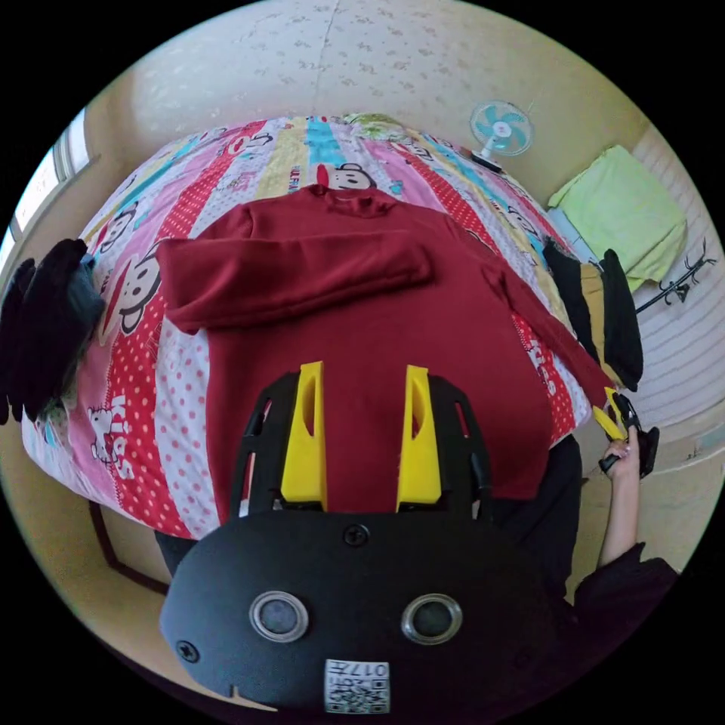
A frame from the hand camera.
Depth-wise, pixel (442, 340) or pixel (282, 294): which comes first?
Answer: pixel (282, 294)
Which sits further from the lens, pixel (183, 452) or pixel (501, 433)?
Answer: pixel (501, 433)
How far does the camera sit from pixel (459, 343)? Give it in cm. Roughly is fine. Leave out the unit.
Answer: 24
Compute the norm of the vector from pixel (459, 343) to pixel (501, 433). Give it in cm. Roughly is fine. Leave out the unit.
Answer: 12
